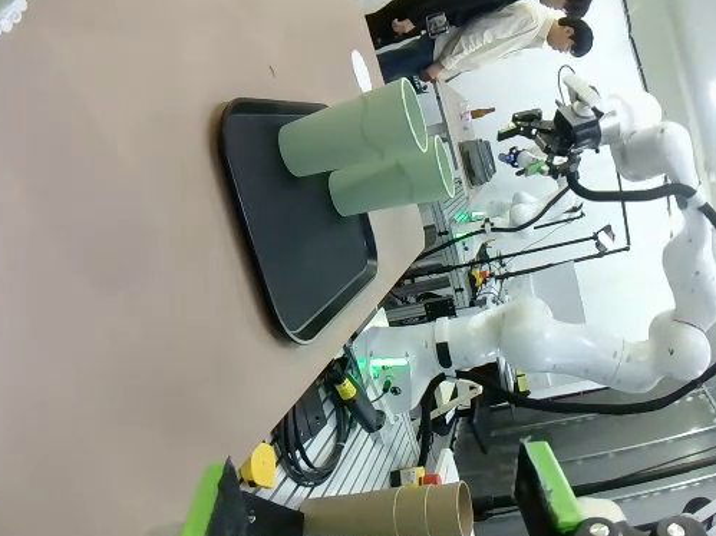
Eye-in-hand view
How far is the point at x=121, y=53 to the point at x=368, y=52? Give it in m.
Approximately 0.842 metres
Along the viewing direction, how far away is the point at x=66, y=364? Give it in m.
Approximately 0.264 metres
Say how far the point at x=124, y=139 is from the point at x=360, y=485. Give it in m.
Approximately 0.780 metres
